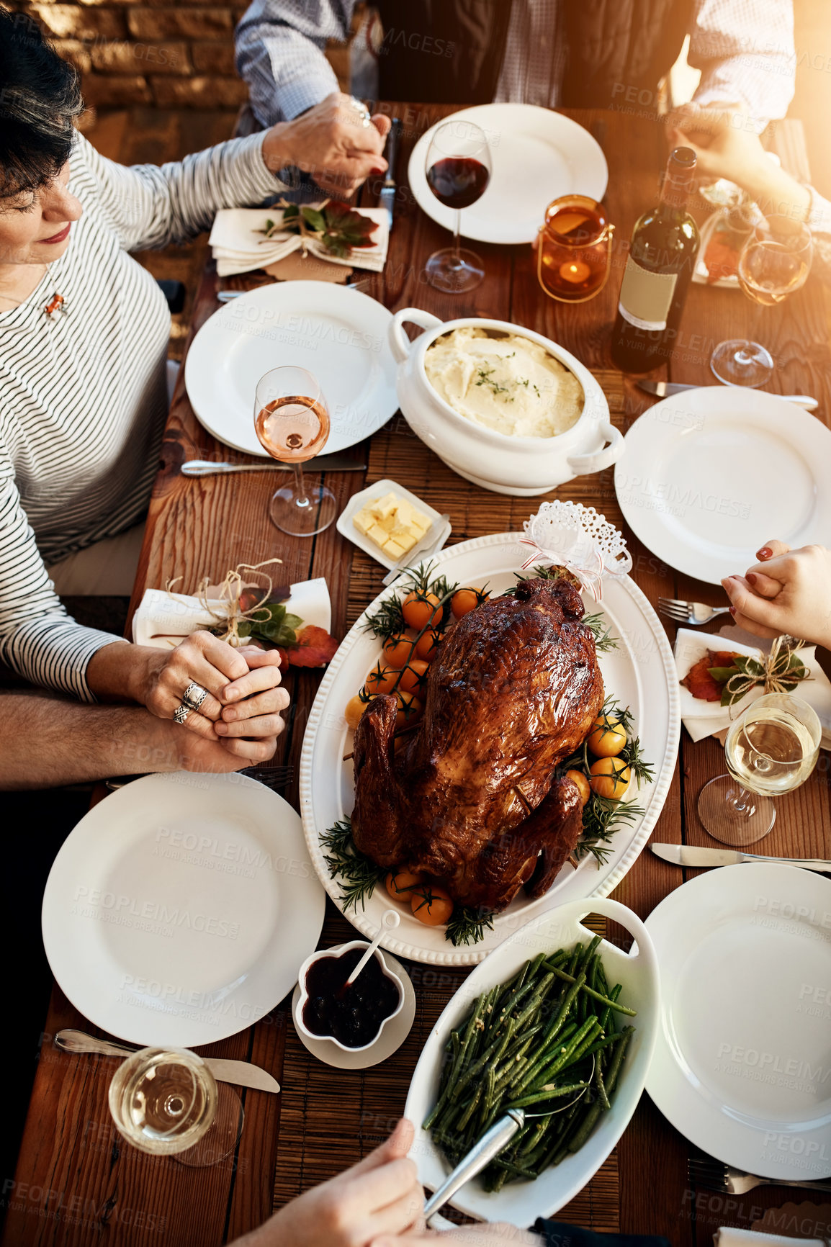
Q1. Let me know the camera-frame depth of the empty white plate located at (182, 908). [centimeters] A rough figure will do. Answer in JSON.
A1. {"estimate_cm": 119}

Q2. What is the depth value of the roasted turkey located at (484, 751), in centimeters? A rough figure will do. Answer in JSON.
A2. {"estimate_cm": 115}

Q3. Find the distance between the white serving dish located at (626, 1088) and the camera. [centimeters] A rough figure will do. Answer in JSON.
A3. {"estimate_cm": 103}

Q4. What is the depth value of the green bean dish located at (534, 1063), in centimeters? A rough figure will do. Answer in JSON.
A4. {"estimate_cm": 105}

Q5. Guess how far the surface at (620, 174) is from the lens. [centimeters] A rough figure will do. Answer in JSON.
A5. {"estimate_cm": 167}

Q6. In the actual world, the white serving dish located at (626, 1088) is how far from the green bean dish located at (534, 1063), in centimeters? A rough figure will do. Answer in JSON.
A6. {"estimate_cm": 8}

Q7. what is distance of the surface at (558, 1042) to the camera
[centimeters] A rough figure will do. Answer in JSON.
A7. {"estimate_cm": 106}

